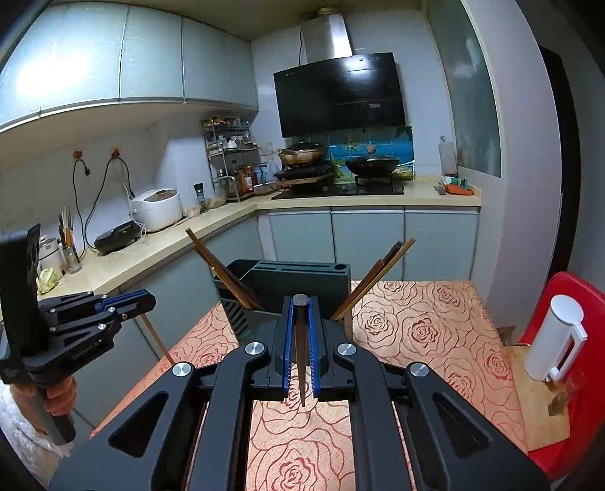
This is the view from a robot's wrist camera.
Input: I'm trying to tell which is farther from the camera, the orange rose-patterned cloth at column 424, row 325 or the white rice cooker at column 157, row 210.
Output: white rice cooker
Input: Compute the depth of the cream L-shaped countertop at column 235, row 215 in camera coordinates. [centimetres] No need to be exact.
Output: 113
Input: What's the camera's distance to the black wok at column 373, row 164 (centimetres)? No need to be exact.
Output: 111
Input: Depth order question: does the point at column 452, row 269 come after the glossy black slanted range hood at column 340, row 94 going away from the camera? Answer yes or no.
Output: no
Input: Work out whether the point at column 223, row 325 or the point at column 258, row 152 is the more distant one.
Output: point at column 258, row 152
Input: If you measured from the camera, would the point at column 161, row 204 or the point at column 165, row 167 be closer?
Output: point at column 161, row 204
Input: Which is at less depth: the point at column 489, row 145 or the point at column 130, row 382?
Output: point at column 130, row 382
